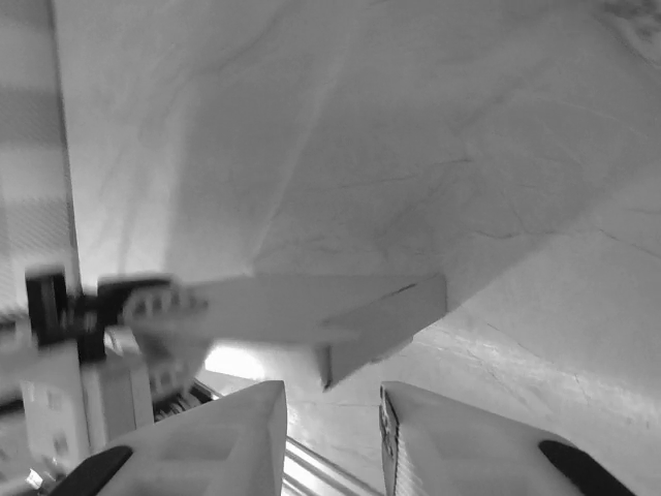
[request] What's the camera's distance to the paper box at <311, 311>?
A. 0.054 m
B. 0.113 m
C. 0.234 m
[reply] C
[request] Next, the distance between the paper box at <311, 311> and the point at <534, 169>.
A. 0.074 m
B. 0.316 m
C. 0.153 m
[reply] C
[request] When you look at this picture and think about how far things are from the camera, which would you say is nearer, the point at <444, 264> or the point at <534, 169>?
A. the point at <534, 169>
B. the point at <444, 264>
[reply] A
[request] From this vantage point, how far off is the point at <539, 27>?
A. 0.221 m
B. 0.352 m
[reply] A
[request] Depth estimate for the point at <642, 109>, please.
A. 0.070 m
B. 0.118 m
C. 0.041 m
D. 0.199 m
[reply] D
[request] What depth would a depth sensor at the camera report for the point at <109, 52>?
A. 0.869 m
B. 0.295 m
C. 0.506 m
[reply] C
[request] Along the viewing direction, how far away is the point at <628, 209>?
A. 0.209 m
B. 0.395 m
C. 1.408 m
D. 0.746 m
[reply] A
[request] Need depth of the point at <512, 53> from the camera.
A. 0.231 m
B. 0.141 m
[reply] A
